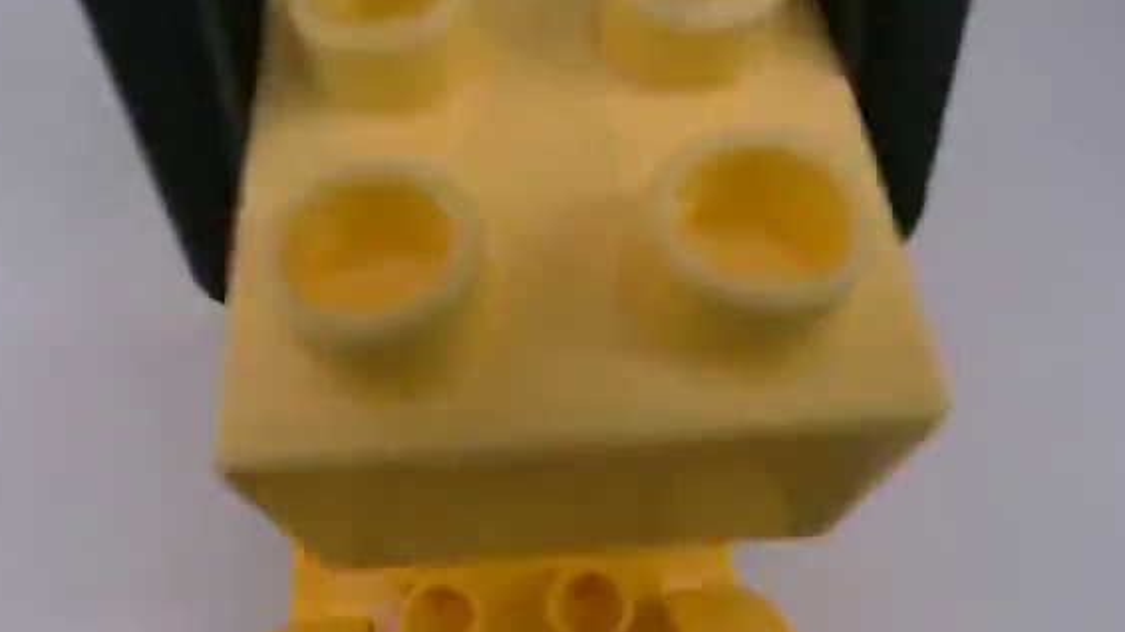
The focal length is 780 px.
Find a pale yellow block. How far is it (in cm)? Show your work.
Position in the image: (597, 418)
Opposite edges: (236, 266), (888, 216)
Apparent size = sqrt((888 - 236)^2 + (266 - 216)^2) = 654 px
True size ≈ 3.2 cm
Distance from the camera = focal length * true size / apparent size = 780 * 3.2 / 654 = 3.8 cm
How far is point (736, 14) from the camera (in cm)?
4.0
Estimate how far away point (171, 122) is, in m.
0.04
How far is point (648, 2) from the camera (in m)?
0.04
